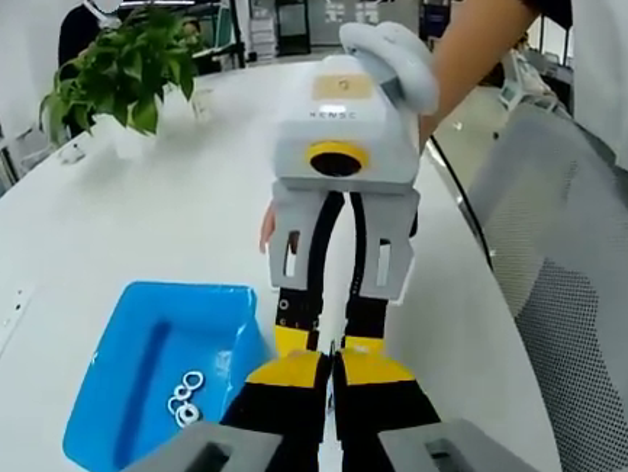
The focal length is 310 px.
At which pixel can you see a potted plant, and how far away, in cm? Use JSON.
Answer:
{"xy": [128, 66], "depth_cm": 41.6}

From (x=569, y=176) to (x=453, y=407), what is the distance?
0.25 meters

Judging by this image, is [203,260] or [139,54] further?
[139,54]

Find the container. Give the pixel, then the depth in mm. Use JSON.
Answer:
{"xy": [148, 342], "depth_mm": 240}

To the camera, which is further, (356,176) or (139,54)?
(139,54)

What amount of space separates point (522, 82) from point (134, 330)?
8.363ft

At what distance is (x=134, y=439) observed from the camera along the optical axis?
168mm

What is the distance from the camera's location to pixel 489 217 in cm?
33.6

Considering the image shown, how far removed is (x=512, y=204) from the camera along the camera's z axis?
0.31m

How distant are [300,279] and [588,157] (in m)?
0.30

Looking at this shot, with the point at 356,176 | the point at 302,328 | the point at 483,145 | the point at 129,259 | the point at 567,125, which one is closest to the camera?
the point at 356,176

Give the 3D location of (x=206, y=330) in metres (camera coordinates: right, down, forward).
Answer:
(-0.096, 0.085, 0.253)

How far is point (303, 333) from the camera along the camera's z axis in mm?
164

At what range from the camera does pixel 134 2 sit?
11.393ft

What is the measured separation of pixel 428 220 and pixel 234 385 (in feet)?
0.94

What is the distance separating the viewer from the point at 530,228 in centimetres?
27.9

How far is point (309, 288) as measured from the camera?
17.1cm

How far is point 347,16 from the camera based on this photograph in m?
4.98

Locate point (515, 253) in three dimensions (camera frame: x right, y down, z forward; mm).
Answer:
(226, 23, 291)
